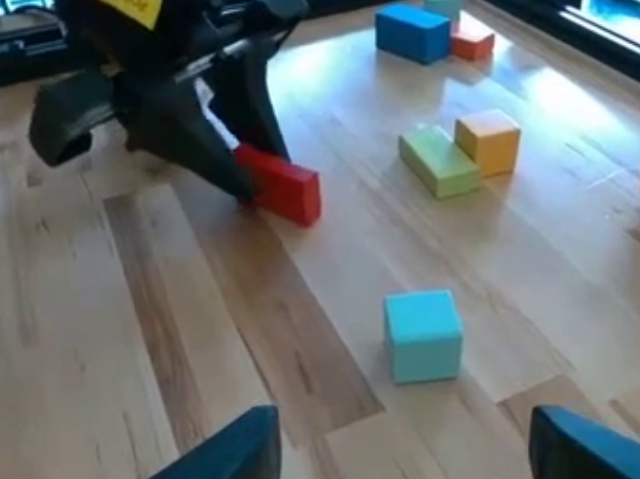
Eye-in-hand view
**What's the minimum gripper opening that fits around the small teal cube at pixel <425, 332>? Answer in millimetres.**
~31 millimetres.

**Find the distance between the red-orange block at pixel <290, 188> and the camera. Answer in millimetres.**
~351 millimetres.

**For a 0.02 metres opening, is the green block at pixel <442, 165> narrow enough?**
No.

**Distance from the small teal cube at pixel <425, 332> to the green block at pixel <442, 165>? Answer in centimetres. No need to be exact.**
~16 centimetres.

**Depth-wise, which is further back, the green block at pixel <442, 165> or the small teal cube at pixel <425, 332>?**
The green block.

